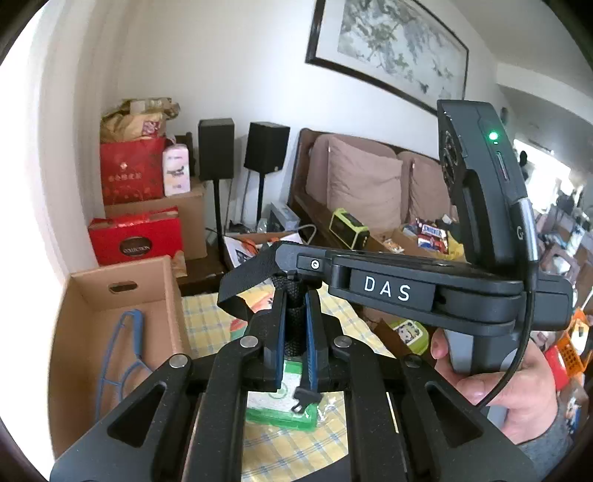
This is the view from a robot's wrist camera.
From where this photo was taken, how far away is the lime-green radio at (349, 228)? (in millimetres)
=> That's 756 millimetres.
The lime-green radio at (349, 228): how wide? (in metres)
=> I'd put it at 0.097 metres.
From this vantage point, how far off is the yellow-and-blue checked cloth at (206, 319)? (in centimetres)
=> 41.7 centimetres or so.
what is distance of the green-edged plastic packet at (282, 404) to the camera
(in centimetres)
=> About 28.0 centimetres.
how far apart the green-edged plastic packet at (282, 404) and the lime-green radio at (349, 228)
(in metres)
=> Just about 0.592 metres.
